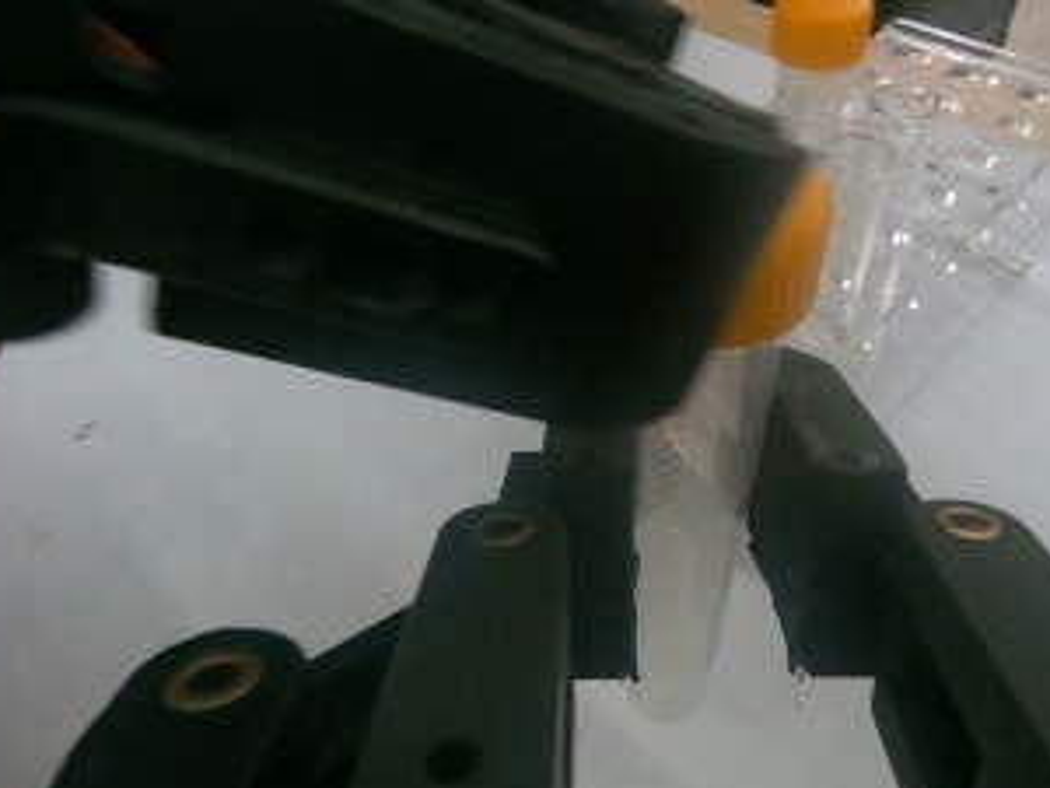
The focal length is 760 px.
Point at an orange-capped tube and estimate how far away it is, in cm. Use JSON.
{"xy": [831, 40], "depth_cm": 15.8}
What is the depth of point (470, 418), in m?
0.246
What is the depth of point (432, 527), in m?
0.219
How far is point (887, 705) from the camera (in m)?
0.080
